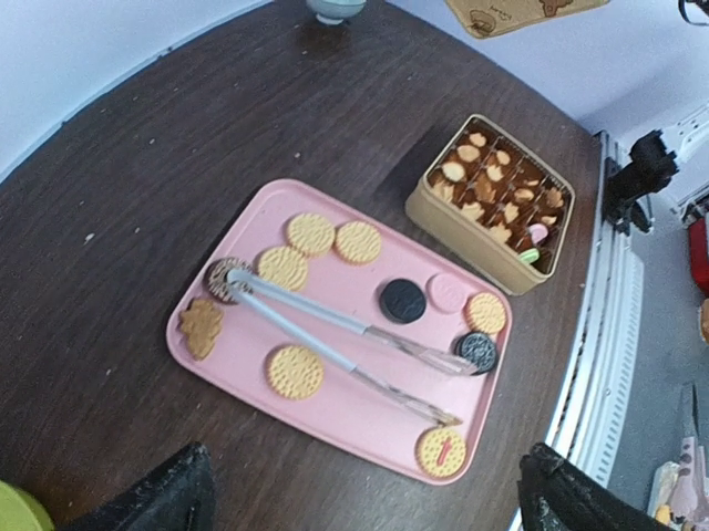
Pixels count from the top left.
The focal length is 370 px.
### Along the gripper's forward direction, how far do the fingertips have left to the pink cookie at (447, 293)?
28 cm

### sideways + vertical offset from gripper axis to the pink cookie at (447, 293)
right 8 cm, down 9 cm

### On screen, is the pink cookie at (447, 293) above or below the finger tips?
above

